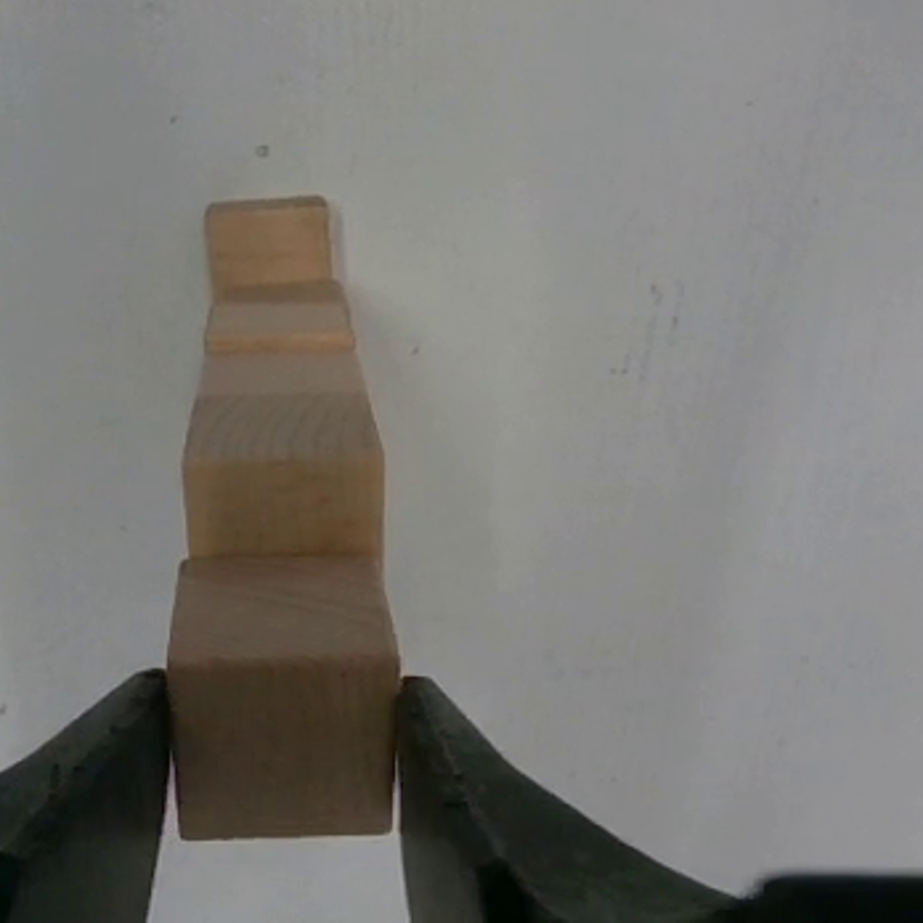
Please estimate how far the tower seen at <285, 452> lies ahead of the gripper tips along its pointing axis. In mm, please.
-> 29 mm.
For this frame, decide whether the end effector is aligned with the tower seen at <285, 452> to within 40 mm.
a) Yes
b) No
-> a
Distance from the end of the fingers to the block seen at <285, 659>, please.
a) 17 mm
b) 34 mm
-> a
